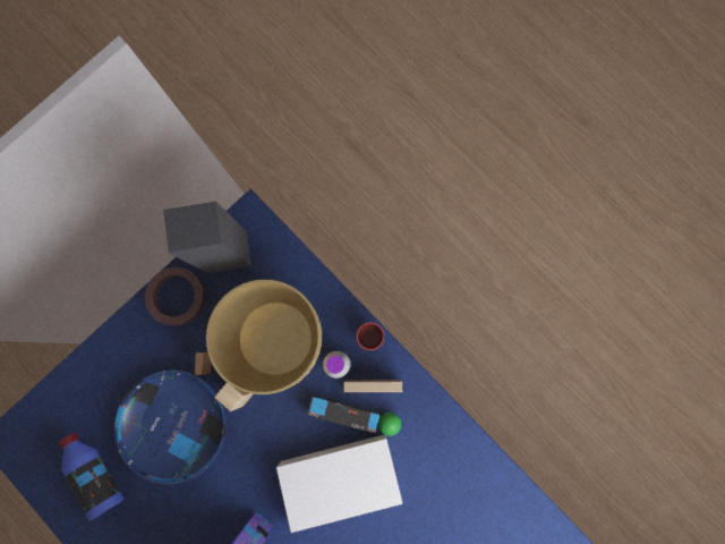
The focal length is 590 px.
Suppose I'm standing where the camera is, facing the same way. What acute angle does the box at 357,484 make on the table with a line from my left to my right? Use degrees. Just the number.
14
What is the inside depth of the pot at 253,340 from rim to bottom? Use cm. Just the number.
12.5
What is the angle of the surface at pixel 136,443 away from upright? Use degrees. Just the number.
64
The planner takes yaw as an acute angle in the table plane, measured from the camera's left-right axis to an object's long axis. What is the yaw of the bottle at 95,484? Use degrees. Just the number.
57
